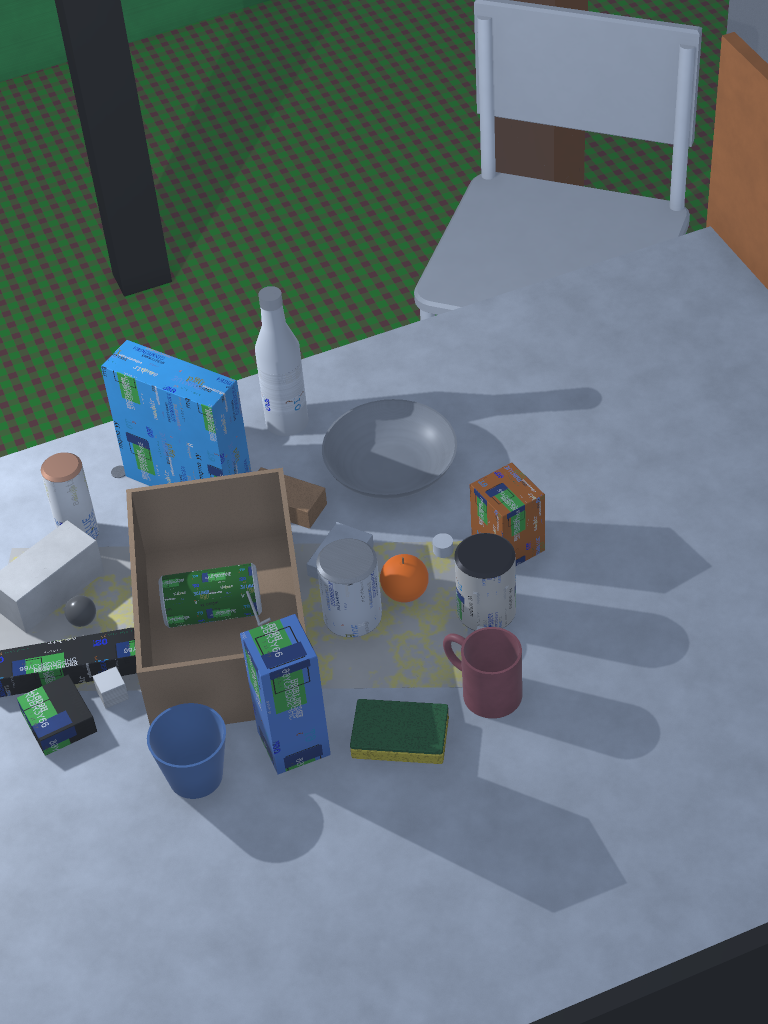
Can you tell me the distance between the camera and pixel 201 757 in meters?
2.226

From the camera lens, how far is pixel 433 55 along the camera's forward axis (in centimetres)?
484.0

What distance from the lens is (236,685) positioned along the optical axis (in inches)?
87.09

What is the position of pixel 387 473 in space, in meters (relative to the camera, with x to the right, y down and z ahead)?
(0.005, -0.052, 2.531)

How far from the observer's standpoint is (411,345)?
271.1 centimetres

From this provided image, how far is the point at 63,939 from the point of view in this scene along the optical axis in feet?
6.801

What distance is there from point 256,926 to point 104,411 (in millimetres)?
2087

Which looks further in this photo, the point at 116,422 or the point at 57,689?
the point at 116,422

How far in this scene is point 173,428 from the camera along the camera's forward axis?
7.948 ft

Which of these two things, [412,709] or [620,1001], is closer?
[620,1001]

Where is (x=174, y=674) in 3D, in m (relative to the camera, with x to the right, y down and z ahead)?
(-0.243, 0.189, 2.182)

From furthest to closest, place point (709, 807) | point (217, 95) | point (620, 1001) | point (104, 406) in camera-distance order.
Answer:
1. point (217, 95)
2. point (104, 406)
3. point (709, 807)
4. point (620, 1001)

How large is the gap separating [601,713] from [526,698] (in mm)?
92

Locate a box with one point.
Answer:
[286, 693]

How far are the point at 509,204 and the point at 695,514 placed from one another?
4.439 feet

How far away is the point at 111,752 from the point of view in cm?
224.4

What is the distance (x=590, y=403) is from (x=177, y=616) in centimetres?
67.1

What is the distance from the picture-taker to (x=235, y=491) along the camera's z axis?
2.397 metres
